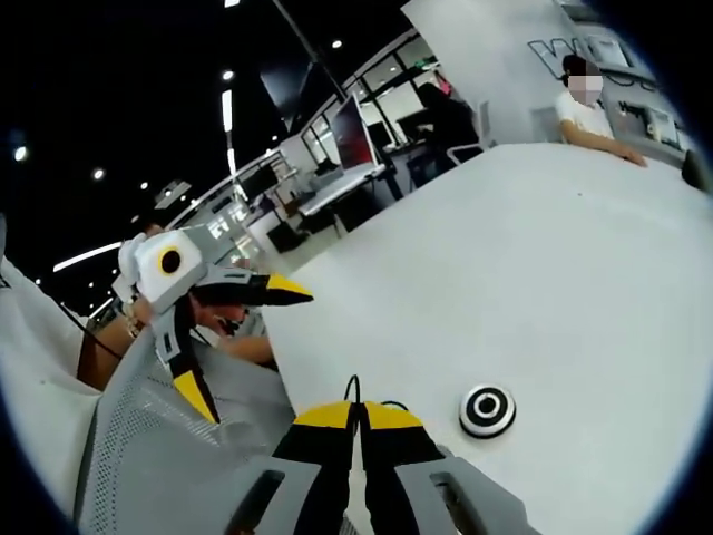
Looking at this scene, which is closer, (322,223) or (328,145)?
(322,223)

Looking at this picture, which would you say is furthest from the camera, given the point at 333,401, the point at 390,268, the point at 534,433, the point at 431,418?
the point at 390,268

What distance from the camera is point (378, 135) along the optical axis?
217.0 cm

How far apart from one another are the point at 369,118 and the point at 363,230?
3.48 meters

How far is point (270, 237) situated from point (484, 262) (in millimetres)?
3047

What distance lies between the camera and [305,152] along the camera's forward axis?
3.79 m

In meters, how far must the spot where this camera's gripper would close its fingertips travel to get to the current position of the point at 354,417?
0.04

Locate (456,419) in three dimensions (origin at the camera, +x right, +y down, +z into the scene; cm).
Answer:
(7.5, 10.5, 15.0)

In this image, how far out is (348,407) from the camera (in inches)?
3.50

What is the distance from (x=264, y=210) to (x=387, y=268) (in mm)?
3014

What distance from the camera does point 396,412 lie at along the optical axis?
8.8 centimetres

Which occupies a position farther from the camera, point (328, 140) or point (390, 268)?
point (328, 140)

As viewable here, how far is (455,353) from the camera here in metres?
0.20

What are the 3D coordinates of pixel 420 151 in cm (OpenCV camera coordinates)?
(48.2, -104.4, 159.8)

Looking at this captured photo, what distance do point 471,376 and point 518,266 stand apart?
0.490ft

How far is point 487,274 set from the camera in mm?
253

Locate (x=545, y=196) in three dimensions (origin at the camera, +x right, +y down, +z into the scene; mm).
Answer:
(338, -159, 308)

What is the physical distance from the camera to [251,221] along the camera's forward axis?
2871 mm

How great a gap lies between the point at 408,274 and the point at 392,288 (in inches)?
1.23

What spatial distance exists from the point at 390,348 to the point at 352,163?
661 millimetres

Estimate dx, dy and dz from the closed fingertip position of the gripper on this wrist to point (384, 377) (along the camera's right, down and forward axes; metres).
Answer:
(0.021, 0.029, 0.090)

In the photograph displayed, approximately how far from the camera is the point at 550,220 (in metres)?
0.26

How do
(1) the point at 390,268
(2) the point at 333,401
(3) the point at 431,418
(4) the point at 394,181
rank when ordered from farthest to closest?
(4) the point at 394,181 → (1) the point at 390,268 → (2) the point at 333,401 → (3) the point at 431,418

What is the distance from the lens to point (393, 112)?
2.69m

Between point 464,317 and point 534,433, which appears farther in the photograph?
point 464,317

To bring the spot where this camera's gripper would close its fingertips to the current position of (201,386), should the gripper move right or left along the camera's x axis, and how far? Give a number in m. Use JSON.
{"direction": "left", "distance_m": 0.125}

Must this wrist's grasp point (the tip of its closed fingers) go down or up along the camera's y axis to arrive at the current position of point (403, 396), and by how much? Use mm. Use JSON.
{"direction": "down", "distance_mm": 37}
